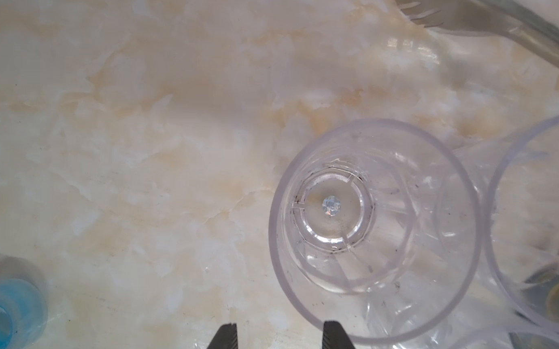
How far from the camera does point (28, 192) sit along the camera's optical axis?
0.19 m

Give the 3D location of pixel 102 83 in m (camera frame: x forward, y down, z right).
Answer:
(0.194, -0.060, -0.125)

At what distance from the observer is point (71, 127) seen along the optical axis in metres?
0.19

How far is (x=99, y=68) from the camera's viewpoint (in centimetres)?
19.4

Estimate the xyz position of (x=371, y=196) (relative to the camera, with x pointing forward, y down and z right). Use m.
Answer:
(0.194, 0.015, 0.066)

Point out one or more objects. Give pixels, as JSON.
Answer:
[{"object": "clear glass", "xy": [375, 227]}]

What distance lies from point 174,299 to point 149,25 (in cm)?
18.3

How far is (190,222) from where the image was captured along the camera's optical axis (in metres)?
0.19

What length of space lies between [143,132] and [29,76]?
0.09m

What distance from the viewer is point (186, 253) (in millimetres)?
193

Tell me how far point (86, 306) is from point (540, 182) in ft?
1.10

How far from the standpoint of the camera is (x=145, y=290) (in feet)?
0.63

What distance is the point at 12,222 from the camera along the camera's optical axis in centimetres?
19.2

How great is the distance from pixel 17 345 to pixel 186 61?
21.2cm

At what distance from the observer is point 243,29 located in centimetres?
19.5
